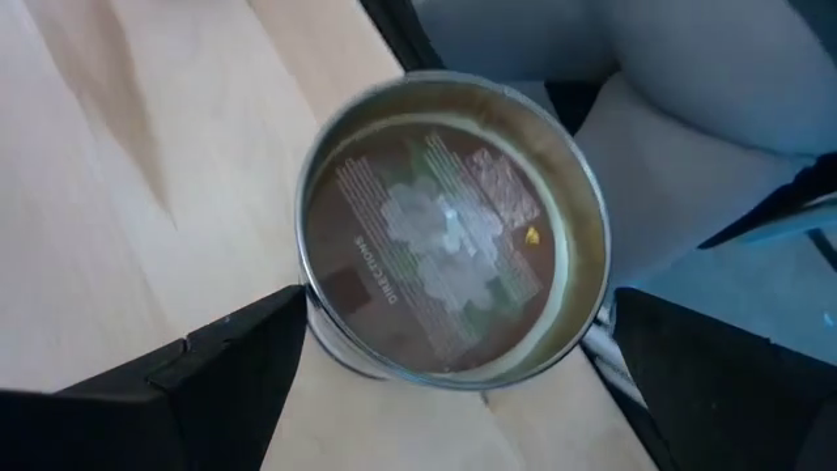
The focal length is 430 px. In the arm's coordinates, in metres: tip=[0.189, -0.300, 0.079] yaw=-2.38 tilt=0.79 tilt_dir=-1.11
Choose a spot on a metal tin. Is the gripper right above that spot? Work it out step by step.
Metal tin: pixel (454, 249)
Where the gripper would land: (460, 313)
Error right in the image ≈ -0.003 m
Error up in the image ≈ 0.015 m
Image right, in the arm's axes = (cos(yaw), sin(yaw)) = (cos(-2.38), sin(-2.38)) = (-0.724, -0.690)
Image up, in the arm's axes = (-sin(yaw), cos(yaw)) = (0.690, -0.724)
Move = error right · image right + error up · image up = -0.003 · (-0.724, -0.690) + 0.015 · (0.690, -0.724) = (0.013, -0.009) m
Target = tip + move = (0.189, -0.300) + (0.013, -0.009) = (0.202, -0.309) m
Distance to move = √(0.013² + (-0.009)²) = 0.016 m
Lined up (within 0.02 m)? 0.016 < 0.02, so yes
